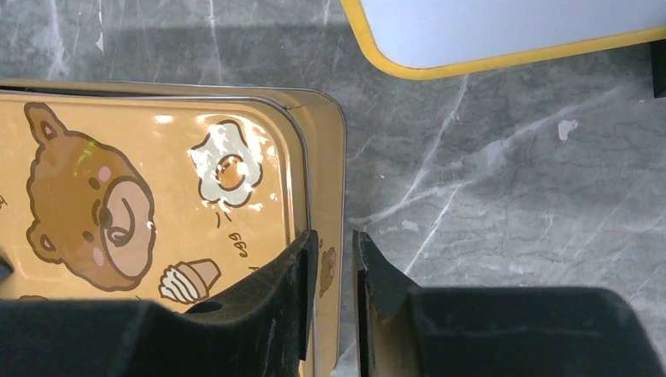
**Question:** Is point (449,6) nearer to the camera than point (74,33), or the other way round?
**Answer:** Point (449,6)

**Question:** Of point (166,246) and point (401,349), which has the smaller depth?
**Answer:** Point (401,349)

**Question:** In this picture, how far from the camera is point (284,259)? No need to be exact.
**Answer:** 4 inches

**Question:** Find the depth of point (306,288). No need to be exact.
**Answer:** 5 inches

